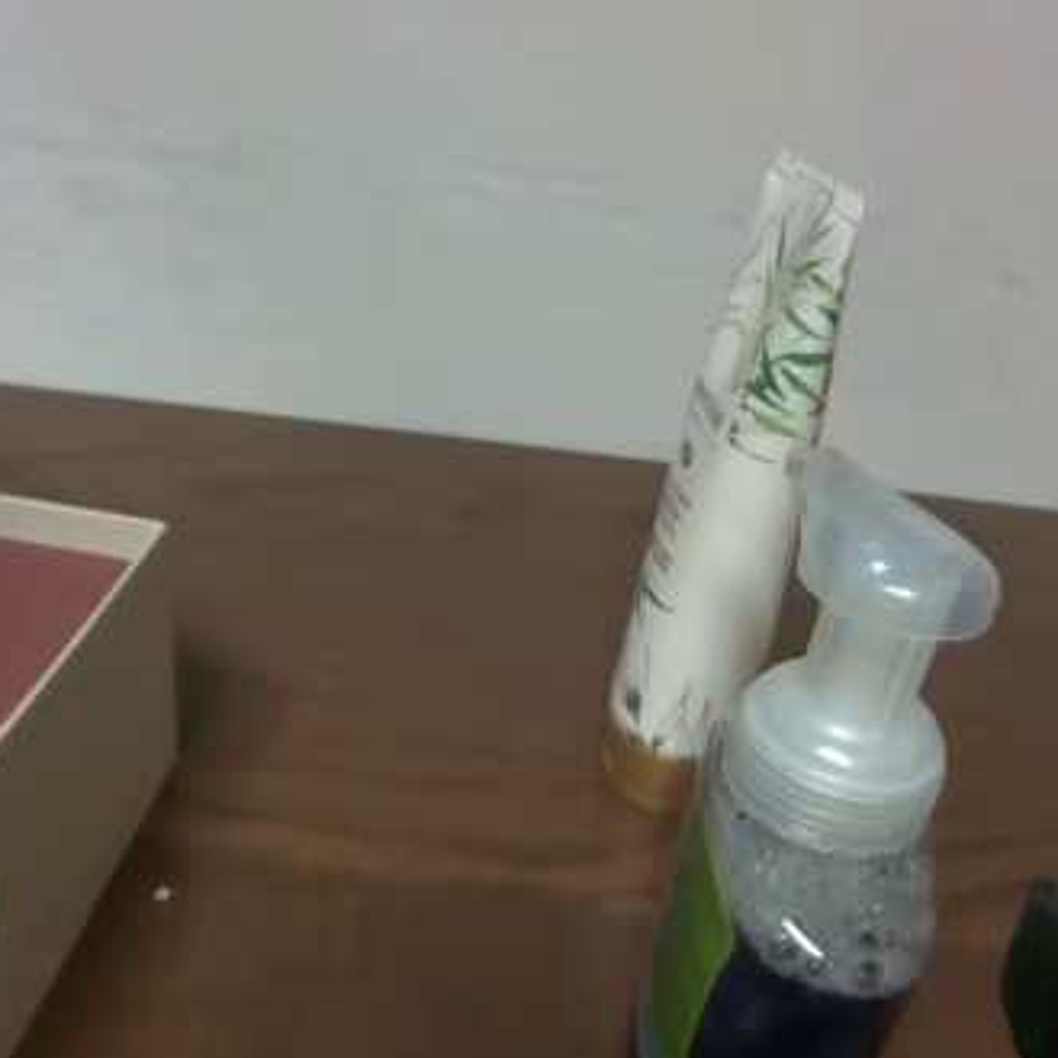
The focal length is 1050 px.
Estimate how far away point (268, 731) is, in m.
0.374
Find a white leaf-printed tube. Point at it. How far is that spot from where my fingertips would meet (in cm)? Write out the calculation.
Where the fingertips would meet: pixel (486, 957), depth ≈ 9.5 cm
White leaf-printed tube: pixel (715, 564), depth ≈ 30.8 cm
Forward = object depth - fingertip depth = 30.8 - 9.5 = 21.3 cm
Right of the fingertips ≈ 6.7 cm
Down from the fingertips ≈ -3.8 cm
Distance = √(forward² + right² + down²) = √(21.3² + 6.7² + (-3.8)²) = 22.6 cm
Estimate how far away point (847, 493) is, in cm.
20.0
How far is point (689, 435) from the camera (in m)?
0.313
